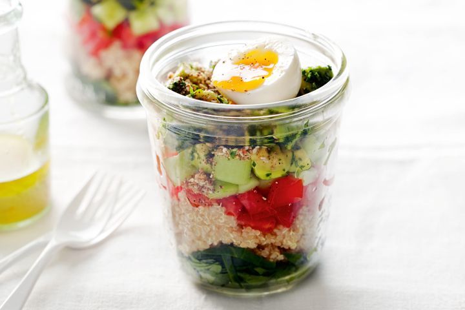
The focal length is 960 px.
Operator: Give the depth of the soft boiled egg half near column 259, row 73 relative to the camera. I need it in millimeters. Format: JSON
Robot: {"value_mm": 481}
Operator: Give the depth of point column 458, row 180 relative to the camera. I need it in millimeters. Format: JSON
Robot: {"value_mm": 601}
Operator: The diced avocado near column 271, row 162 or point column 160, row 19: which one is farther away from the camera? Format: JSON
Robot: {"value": "point column 160, row 19"}
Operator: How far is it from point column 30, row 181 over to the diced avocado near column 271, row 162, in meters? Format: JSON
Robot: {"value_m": 0.172}
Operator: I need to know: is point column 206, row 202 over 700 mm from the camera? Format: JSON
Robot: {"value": false}
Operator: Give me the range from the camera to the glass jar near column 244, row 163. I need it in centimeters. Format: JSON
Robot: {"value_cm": 45.9}
